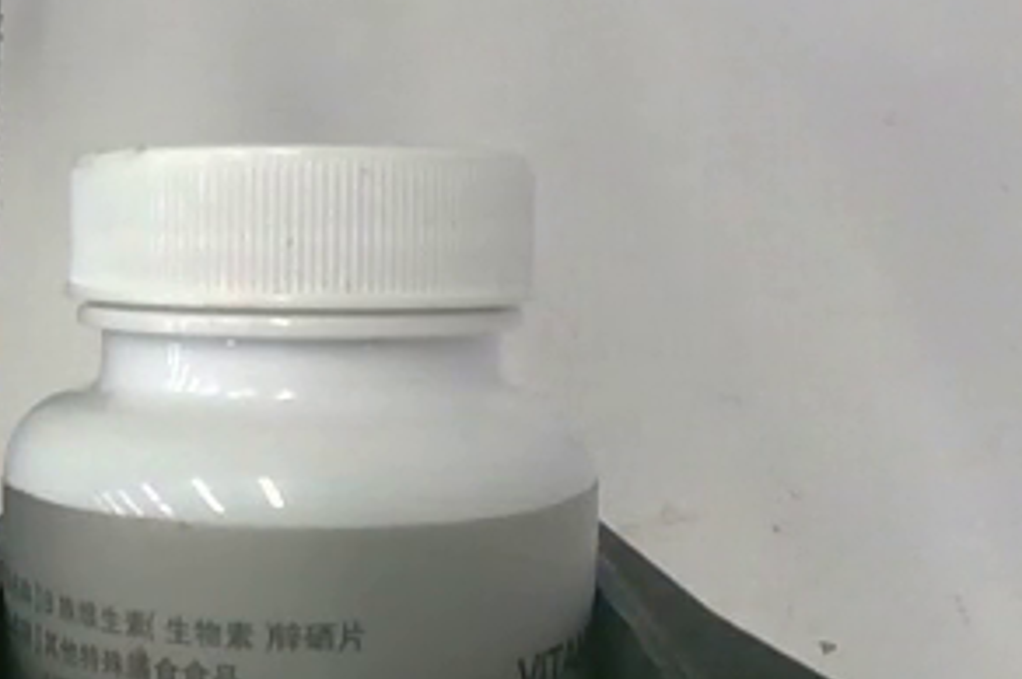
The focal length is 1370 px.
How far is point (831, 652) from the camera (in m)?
0.355
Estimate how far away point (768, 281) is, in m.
0.418
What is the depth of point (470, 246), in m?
0.100
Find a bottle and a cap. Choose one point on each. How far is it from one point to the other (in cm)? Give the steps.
Bottle: at (299, 547), depth ≈ 9.3 cm
Cap: at (176, 225), depth ≈ 9.8 cm
Gap in the image plane ≈ 2.4 cm
Depth gap = 9.8 - 9.3 = 0.5 cm
Distance = √(gap in the image plane² + depth gap²) = √(2.4² + 0.5²) = 2.5 cm
